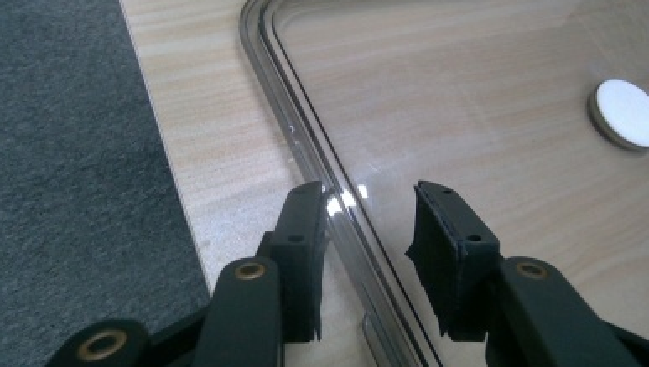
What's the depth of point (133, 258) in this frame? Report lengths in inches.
27.8 in
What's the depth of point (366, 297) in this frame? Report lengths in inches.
3.7 in
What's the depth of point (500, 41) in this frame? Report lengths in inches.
6.6 in
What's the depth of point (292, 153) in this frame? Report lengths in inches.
4.8 in
